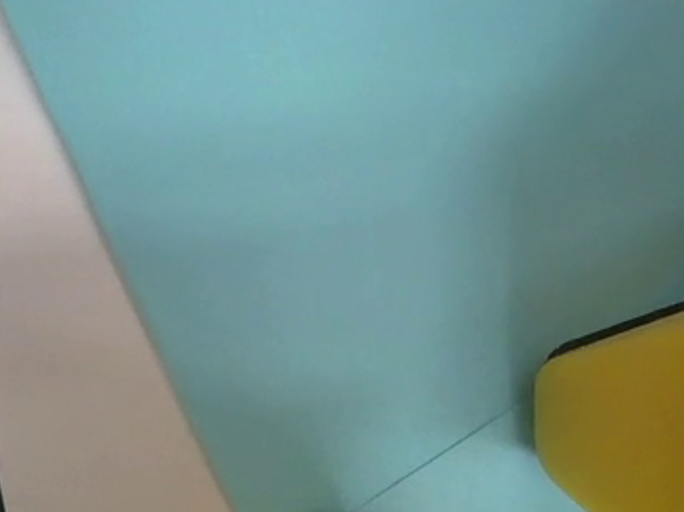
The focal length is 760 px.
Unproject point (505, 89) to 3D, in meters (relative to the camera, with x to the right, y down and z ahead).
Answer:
(0.024, -0.024, 0.111)

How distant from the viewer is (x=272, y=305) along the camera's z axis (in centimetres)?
9.7

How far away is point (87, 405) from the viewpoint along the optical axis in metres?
0.089

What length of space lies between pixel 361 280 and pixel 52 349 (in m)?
0.039

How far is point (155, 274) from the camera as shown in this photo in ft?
0.307

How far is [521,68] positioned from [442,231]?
1.11 inches

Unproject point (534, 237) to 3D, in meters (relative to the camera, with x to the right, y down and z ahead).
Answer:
(0.028, -0.003, 0.110)

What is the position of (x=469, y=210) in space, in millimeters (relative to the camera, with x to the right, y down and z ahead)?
(18, -6, 107)

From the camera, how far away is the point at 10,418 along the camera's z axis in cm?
8.7

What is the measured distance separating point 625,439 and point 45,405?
0.218 feet

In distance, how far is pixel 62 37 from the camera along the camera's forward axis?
9.4 cm

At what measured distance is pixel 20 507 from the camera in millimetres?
86

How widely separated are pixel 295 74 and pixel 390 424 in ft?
0.158

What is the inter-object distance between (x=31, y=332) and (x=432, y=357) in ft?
0.166

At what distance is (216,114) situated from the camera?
9.8 cm

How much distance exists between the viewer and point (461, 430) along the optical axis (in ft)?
0.336

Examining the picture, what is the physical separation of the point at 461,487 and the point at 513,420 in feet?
0.039

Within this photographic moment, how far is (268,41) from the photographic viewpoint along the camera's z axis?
102 millimetres
